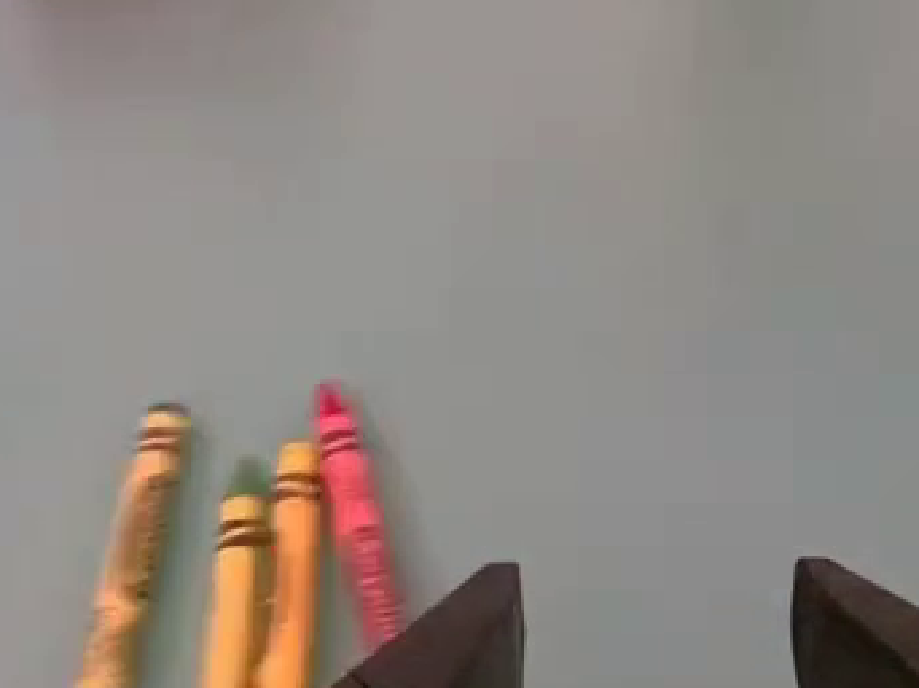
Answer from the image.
In a sideways sweep starting at the far right edge of the camera view, does the gripper line up with the yellow-orange crayon seen at (240, 549) after or before its current spot?
1) after 2) before
=> 1)
After turning this image 90 degrees to the left, is the yellow-orange crayon seen at (240, 549) in the top or bottom half?
1) bottom 2) top
=> 1)
